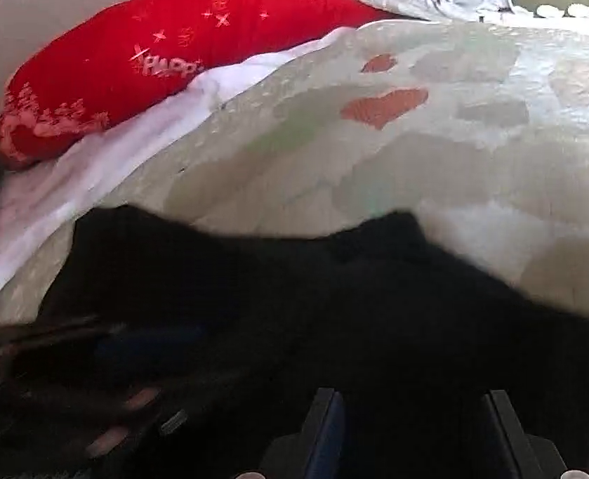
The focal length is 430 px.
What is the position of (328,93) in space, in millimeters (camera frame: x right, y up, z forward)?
(34, 176, 501)

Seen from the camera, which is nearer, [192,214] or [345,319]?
[345,319]

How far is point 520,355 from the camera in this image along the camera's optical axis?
153 millimetres

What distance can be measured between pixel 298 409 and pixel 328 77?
0.472 m

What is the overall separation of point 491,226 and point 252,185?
0.218 m

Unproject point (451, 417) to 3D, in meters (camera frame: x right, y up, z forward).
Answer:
(0.058, -0.068, 0.148)

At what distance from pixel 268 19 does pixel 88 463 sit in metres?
0.818

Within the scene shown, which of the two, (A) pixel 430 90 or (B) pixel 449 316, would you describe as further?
(A) pixel 430 90

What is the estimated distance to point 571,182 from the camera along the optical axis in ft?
0.789

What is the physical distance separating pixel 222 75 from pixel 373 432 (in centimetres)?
74.6

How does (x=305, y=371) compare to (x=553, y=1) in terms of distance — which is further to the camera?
(x=553, y=1)

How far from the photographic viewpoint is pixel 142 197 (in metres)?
0.472

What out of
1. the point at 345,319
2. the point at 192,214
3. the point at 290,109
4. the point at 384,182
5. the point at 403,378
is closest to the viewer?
the point at 403,378

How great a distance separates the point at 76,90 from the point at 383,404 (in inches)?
36.22

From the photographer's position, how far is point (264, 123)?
19.50 inches

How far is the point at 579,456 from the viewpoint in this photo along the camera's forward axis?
11.8 centimetres

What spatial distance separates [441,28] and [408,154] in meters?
0.358

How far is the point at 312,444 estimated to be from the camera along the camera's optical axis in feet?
0.290

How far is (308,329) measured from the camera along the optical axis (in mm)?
194

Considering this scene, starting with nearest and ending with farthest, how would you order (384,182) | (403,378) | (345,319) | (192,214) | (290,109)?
(403,378) → (345,319) → (384,182) → (192,214) → (290,109)

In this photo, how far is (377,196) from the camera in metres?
0.306

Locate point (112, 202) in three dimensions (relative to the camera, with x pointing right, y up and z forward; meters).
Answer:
(-0.228, 0.049, 0.503)

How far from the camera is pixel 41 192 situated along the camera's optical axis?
29.87 inches
